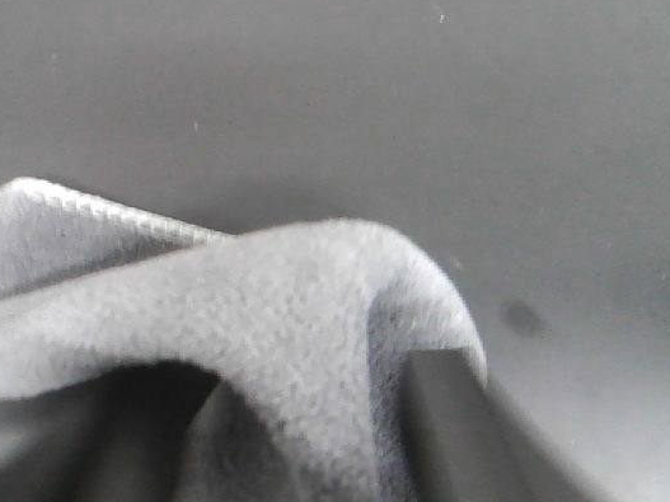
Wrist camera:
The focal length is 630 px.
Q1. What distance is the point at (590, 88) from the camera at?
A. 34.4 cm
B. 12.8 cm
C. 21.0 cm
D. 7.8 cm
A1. C

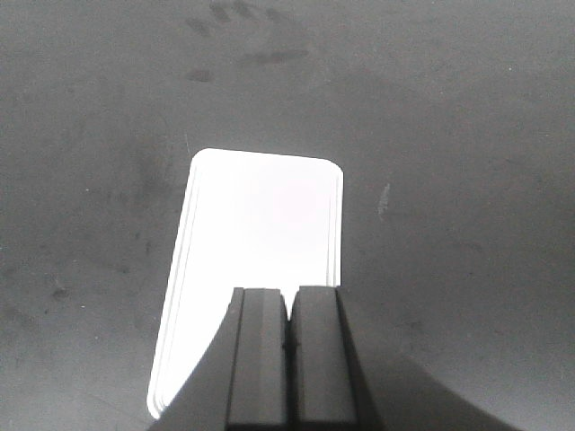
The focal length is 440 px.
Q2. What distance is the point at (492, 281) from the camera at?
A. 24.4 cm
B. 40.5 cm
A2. B

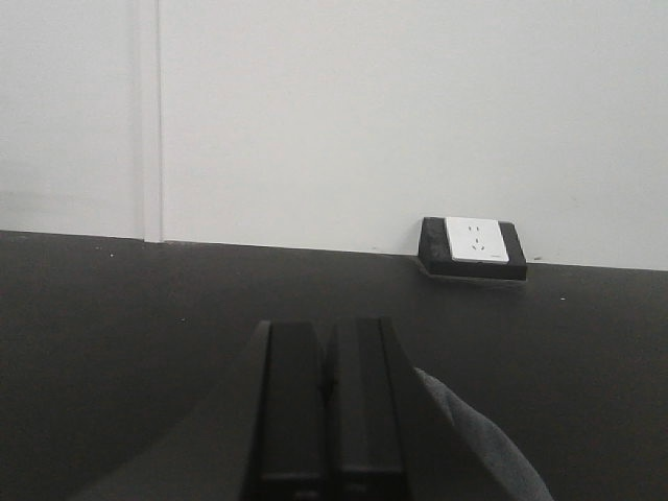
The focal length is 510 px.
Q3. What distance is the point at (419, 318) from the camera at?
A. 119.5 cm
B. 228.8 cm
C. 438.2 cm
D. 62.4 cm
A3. D

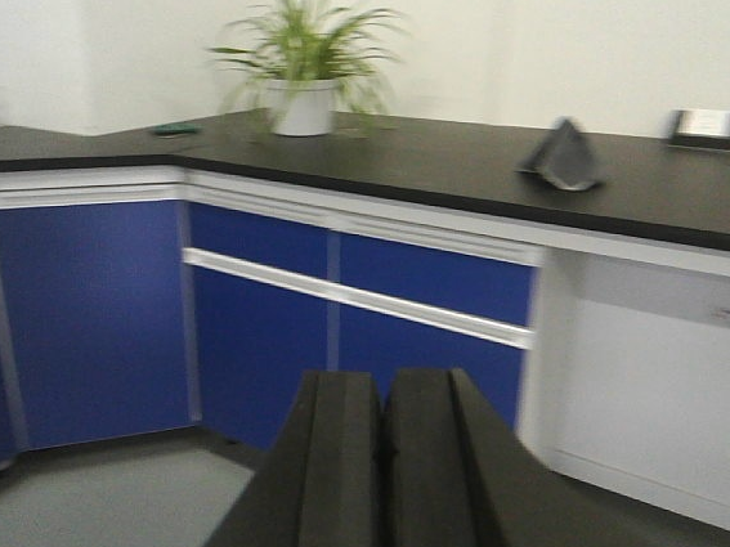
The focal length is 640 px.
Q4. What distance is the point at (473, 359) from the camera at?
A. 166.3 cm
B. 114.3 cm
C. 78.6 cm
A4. B

